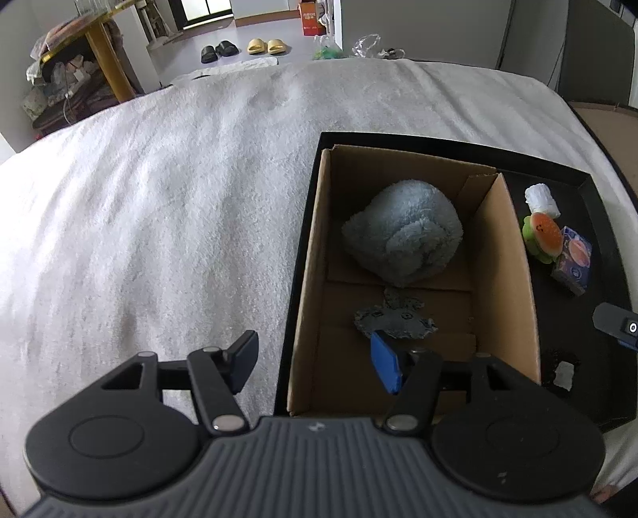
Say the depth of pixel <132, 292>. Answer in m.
around 0.288 m
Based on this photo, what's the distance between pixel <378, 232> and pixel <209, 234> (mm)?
around 192 mm
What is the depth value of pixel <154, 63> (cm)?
around 170.4 cm
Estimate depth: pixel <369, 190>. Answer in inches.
around 9.7 in
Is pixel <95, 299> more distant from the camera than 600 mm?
no
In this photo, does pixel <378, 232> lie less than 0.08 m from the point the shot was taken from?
no
